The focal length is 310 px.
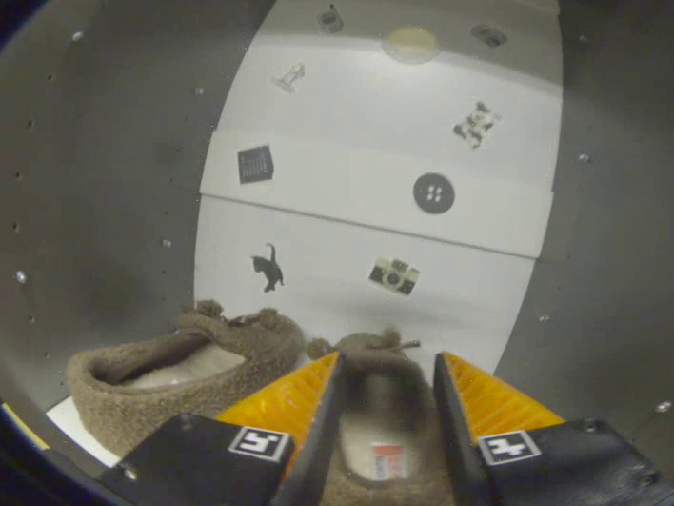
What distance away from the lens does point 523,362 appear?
224mm

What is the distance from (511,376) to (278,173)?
1.004 feet

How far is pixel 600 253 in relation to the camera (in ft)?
0.52

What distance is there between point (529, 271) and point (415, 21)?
0.990 ft

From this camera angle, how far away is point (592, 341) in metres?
0.15

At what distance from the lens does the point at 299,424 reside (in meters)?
0.09

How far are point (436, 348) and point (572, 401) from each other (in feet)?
0.46

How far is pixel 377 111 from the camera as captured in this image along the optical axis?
0.765 feet

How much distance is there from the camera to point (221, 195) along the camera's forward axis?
271mm

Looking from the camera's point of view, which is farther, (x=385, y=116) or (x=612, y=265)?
(x=385, y=116)

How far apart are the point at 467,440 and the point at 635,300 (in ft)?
0.49

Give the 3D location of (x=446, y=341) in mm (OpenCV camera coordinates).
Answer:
(97, 96, 260)

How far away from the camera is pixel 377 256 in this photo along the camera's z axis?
25.6 centimetres

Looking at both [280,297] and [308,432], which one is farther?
[280,297]

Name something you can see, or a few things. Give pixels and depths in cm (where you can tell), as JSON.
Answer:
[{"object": "black cat", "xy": [267, 268], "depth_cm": 27.5}, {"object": "white back panel", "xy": [381, 175], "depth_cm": 24.3}, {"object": "dark square", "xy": [256, 164], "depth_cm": 26.0}, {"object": "shoe cabinet", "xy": [658, 203]}, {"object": "dark round button", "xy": [434, 193], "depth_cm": 23.8}, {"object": "pale round disc", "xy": [411, 44], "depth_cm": 21.4}]

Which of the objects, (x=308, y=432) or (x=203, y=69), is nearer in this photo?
(x=308, y=432)

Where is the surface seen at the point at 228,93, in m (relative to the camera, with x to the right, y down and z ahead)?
(-0.117, -0.177, 0.253)

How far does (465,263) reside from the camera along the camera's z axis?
0.24 m
